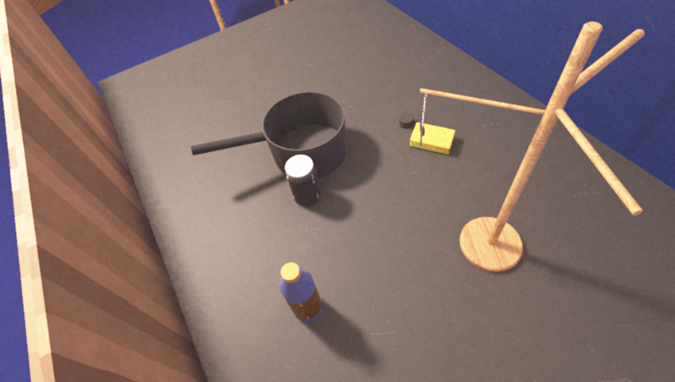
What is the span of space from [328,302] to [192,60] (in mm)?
986

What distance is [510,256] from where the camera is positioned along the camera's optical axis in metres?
0.767

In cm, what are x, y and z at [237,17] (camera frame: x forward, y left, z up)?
(265.1, 69.5, 121.0)

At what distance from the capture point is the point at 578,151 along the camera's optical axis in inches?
36.15

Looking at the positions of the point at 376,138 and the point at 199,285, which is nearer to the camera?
the point at 199,285

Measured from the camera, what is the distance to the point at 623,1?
73.9 cm

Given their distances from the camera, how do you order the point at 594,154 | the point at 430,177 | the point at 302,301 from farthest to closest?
the point at 430,177 > the point at 302,301 > the point at 594,154

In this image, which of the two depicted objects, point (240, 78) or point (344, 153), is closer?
point (344, 153)

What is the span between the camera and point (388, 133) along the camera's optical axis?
40.03 inches

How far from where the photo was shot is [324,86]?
115.7 centimetres

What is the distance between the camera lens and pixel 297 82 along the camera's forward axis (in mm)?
1182

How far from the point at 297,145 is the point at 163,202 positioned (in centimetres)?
36.8

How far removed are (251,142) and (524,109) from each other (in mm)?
594

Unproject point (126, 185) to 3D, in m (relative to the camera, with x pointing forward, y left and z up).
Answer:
(1.002, 0.555, 0.016)

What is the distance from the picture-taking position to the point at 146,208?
0.952 m

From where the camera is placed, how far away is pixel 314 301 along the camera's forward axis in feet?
2.263

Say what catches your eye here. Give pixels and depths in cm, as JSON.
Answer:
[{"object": "jar", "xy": [303, 180], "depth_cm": 82.5}, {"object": "cylinder", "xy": [406, 120], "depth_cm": 100.3}, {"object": "pot", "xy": [298, 131], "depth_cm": 105.0}, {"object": "bottle", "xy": [300, 293], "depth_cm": 64.2}]

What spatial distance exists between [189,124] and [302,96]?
376mm
